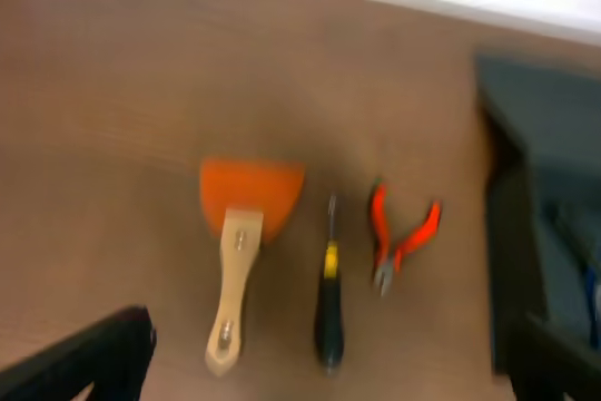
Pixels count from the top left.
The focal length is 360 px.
> If the gripper stays put, does the wooden handle at [245, 241] need to shift left to align with it? (yes/no)
No.
> If you start at the wooden handle at [245, 241] and move toward the loose tools at [328, 323] in the picture, do you go down or up?
Down.
